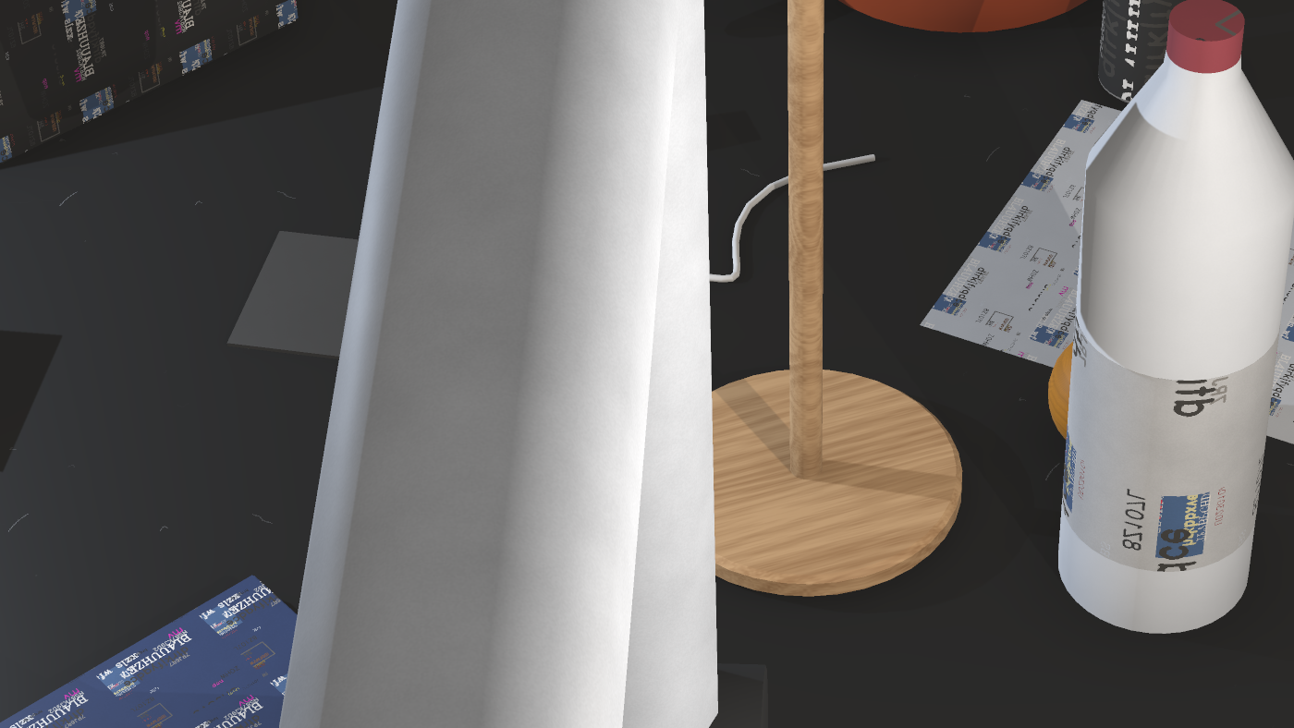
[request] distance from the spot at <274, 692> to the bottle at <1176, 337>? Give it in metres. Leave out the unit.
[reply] 0.43
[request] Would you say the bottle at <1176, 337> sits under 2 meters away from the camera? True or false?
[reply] true
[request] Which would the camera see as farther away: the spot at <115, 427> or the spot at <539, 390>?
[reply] spot at <115, 427>
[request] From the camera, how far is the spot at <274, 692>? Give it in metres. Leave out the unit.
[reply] 1.46
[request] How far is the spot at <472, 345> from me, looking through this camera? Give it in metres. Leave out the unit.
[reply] 0.74
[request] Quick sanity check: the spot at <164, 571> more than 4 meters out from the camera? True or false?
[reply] false
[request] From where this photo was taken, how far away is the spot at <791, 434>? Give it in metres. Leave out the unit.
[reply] 1.54
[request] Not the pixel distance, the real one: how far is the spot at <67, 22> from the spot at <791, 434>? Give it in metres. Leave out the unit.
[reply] 0.49
